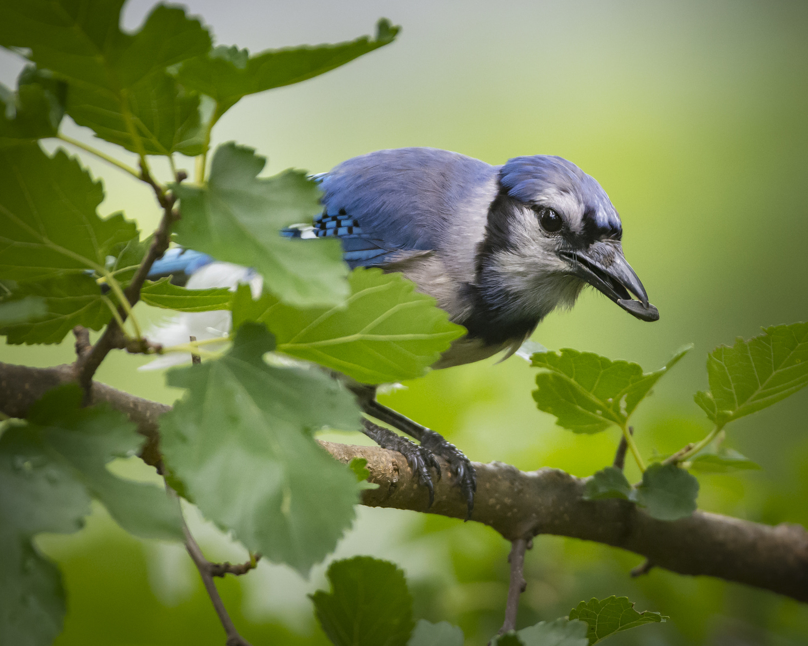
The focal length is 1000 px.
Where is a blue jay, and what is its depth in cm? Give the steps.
Pixel: (466, 257)
Opposite edges: (155, 273), (620, 249)
Size in pixels = sqrt((620 - 155)**2 + (273 - 249)**2) = 466 px
Actual size ~ 14.3 cm
Depth = focal length * actual size / size in pixels = 1000 * 14.3 / 466 = 30.7 cm
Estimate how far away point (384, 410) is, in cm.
32.6
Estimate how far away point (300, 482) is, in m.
0.15
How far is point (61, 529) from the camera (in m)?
0.15
